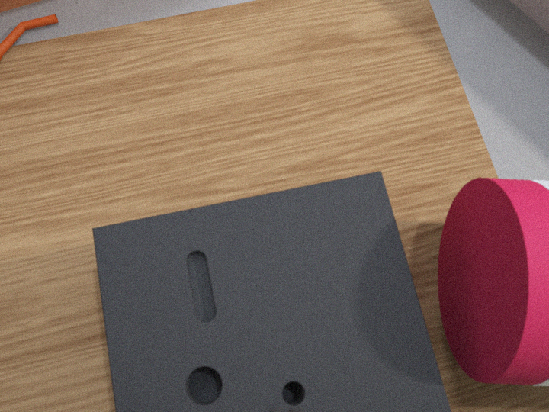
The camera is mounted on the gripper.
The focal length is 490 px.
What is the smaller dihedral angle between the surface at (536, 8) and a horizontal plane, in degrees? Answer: 90
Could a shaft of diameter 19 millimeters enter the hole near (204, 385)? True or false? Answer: false
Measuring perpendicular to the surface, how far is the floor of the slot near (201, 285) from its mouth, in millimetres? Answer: 3
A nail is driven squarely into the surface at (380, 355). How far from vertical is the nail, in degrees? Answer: 0
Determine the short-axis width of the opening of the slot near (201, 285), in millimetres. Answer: 7
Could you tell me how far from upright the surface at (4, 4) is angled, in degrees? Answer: 0
